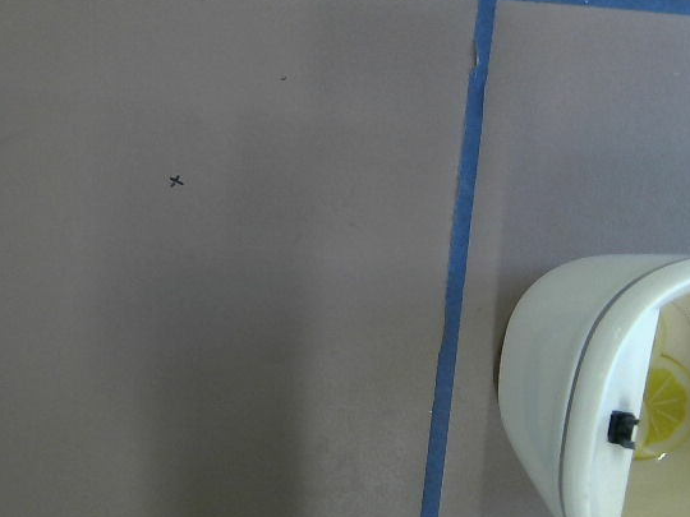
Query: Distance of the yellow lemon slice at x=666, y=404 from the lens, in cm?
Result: 33 centimetres
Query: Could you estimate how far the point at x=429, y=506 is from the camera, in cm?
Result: 35 centimetres
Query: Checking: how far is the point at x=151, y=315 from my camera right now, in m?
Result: 0.34 metres
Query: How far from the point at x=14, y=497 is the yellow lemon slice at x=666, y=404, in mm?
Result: 383 millimetres
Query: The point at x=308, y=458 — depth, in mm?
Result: 347 millimetres
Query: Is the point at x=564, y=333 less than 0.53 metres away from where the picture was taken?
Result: yes
